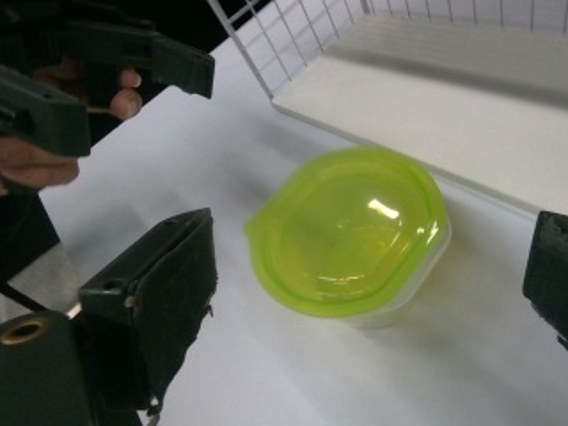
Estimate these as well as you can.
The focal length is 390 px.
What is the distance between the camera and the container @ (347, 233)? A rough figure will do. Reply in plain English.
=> From the lens, the container @ (347, 233) is about 22 cm away.
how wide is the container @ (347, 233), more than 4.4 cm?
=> yes
